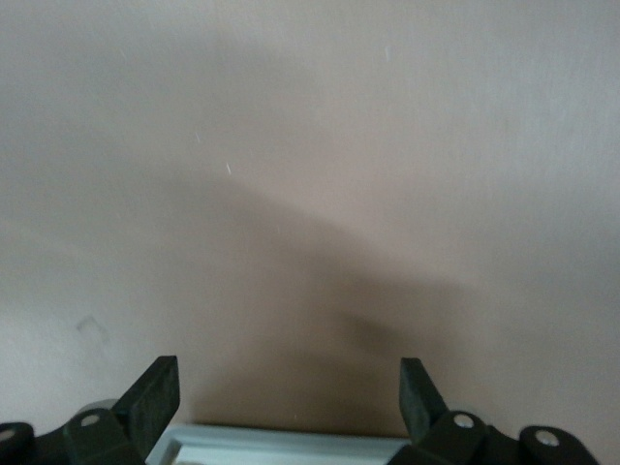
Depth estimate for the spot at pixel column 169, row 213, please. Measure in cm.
~24.1 centimetres

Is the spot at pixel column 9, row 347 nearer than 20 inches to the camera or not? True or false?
true

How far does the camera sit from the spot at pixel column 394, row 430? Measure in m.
~0.293 metres

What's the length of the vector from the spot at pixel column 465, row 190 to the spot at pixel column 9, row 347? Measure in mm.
~366 millimetres

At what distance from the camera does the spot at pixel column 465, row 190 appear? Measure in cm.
~21.5 centimetres

